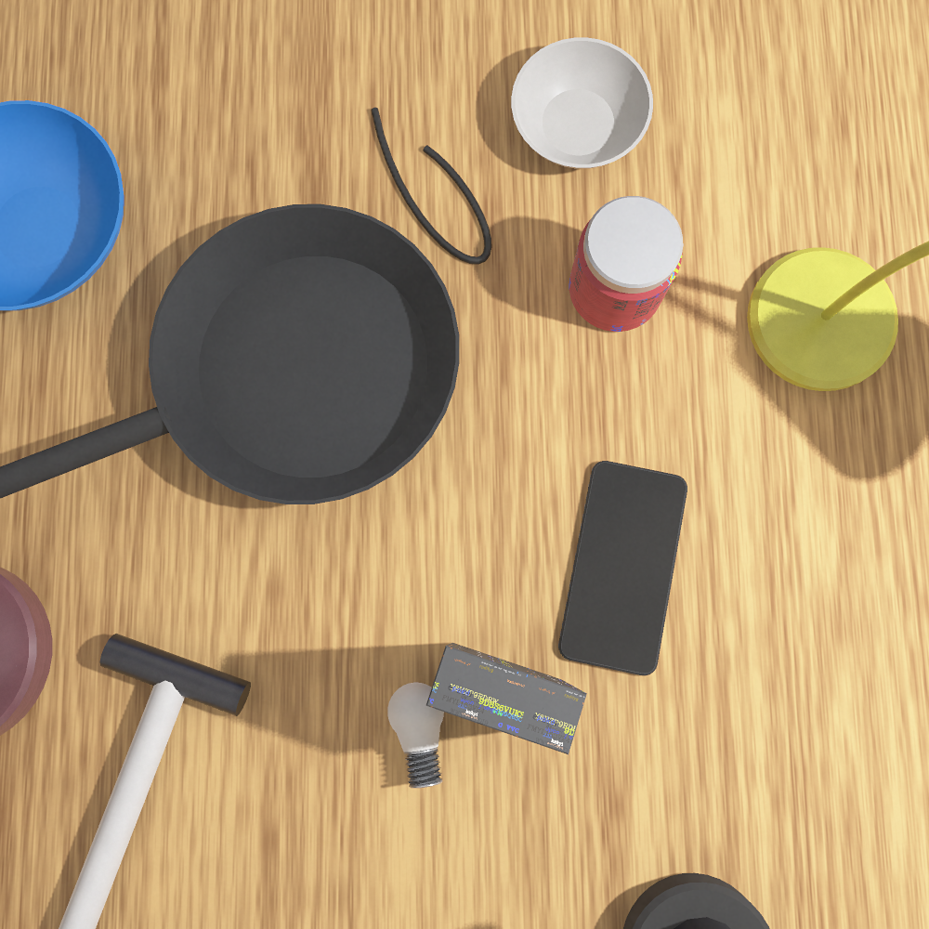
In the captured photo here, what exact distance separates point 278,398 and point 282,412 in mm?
12

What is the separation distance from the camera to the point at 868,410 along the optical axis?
776 millimetres

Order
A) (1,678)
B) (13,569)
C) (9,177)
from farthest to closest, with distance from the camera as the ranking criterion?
(9,177) > (13,569) > (1,678)

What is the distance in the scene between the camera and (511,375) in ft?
2.57

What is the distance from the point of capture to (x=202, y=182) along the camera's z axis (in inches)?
32.16

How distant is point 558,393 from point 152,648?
0.37 metres

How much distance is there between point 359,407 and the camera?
778 millimetres

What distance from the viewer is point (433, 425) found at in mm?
733

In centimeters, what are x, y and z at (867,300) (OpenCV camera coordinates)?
(32.2, -13.1, 77.3)

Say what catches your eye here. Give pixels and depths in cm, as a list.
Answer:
- box [506,697]: 57.0 cm
- bulb [417,732]: 70.1 cm

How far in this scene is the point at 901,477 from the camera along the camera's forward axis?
76.6cm

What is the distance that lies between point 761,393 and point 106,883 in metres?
0.62

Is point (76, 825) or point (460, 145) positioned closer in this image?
point (76, 825)

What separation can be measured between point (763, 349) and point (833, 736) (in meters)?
0.30

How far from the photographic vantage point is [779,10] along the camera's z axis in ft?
2.75

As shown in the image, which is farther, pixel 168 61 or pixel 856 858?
pixel 168 61

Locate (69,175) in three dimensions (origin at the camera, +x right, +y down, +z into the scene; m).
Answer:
(-0.332, -0.243, 0.812)

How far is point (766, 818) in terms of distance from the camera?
0.72 m
